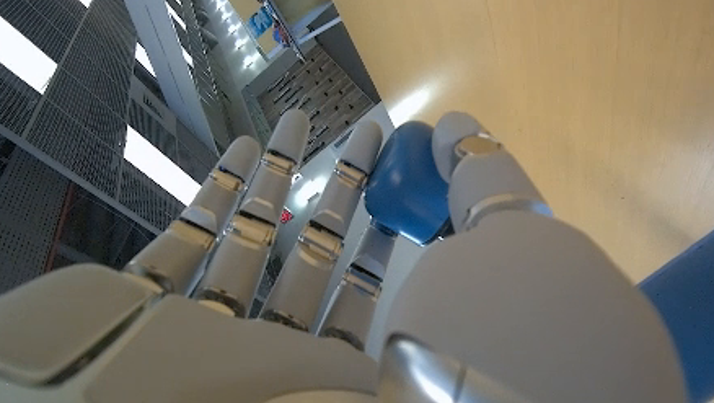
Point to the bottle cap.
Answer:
(405, 180)

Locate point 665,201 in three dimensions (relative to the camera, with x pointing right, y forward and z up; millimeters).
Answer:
(342, 425, -2)

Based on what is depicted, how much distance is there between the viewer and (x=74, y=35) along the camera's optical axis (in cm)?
352.6

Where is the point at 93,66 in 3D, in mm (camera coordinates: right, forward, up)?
(-2592, 3518, 1218)

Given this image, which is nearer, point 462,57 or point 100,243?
point 462,57

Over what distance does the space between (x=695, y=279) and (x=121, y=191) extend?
3.26 m

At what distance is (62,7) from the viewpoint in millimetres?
3652

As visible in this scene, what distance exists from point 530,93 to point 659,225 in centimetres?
22.2

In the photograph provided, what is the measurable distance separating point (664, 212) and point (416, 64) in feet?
1.87

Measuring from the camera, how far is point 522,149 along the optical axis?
65.8cm

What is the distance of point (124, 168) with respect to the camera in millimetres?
2967

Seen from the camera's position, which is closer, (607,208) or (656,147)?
(656,147)

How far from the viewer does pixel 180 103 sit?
15.501ft

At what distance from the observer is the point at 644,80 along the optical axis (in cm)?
36.2

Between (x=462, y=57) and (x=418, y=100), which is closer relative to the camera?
(x=462, y=57)

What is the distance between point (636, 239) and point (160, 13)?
504.3cm

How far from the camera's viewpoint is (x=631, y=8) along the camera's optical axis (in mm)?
333

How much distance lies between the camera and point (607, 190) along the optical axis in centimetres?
50.9
